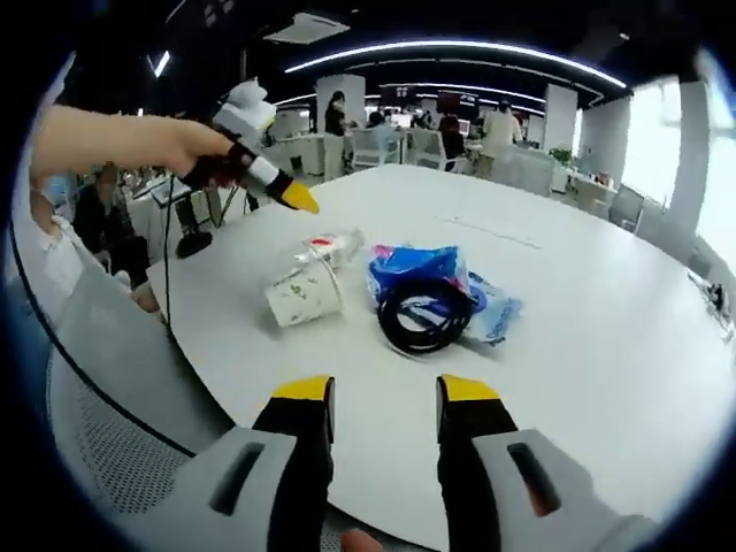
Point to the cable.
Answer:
[423, 313]

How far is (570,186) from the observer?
12.164 feet

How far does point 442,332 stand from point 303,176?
4.431m

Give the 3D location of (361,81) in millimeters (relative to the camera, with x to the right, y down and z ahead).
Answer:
(-439, -4379, 4363)

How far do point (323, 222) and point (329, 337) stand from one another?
1.121 feet

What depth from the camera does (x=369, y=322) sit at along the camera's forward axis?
0.983ft

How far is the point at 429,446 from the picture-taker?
170mm

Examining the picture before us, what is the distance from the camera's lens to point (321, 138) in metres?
3.669

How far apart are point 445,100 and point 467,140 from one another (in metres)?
0.679

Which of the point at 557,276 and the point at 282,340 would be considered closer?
the point at 282,340

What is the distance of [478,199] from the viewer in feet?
2.421

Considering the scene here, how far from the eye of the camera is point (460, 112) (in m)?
2.757

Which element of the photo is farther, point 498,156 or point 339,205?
point 498,156

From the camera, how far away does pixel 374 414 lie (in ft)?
0.651

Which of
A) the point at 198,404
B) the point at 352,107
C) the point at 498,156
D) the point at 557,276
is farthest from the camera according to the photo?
the point at 352,107

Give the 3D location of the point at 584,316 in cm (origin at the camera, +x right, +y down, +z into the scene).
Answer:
(34.0, 7.8, 29.2)

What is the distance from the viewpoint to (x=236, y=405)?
18.7cm

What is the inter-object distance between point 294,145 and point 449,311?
482.0 centimetres
